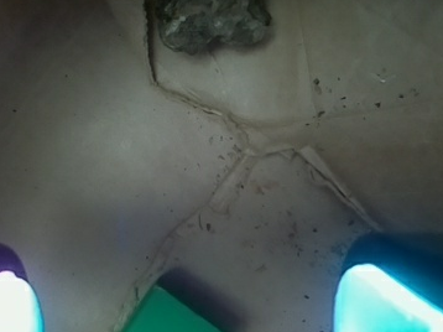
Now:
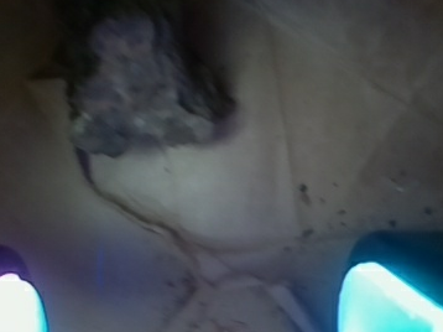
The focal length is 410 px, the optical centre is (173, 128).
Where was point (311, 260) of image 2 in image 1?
[323, 133]
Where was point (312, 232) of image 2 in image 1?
[323, 112]
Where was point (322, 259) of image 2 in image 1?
[331, 131]
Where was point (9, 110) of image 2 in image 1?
[82, 26]
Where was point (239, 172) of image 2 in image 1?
[272, 71]
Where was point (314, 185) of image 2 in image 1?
[324, 79]
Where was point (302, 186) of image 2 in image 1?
[316, 80]
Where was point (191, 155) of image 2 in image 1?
[236, 58]
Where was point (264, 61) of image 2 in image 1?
out of view
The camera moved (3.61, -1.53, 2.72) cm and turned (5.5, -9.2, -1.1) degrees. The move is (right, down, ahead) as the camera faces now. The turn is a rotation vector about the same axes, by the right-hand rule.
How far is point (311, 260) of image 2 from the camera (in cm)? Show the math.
Match in image 1: (323, 133)
Lens distortion: small
With the camera's turn undone = (323, 133) rotated by (-5.5, 9.2, 1.1) degrees = (404, 178)
Shift in x = 404 - 311 = 93 px
Pixels from centre = 404 - 173 = 231 px
Depth = (focal length · move right - pixels from centre · move ahead) / shift = (410 · 3.61 - 231 · 2.72) / 93 = (1480.1 - 628.32) / 93 = 851.78 / 93 = 9.2 cm
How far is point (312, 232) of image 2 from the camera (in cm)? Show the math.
Match in image 1: (323, 112)
Lens distortion: small
With the camera's turn undone = (323, 112) rotated by (-5.5, 9.2, 1.1) degrees = (403, 156)
Shift in x = 403 - 312 = 91 px
Pixels from centre = 403 - 173 = 230 px
Depth = (focal length · move right - pixels from centre · move ahead) / shift = (410 · 3.61 - 230 · 2.72) / 91 = (1480.1 - 625.6) / 91 = 854.5 / 91 = 9.4 cm
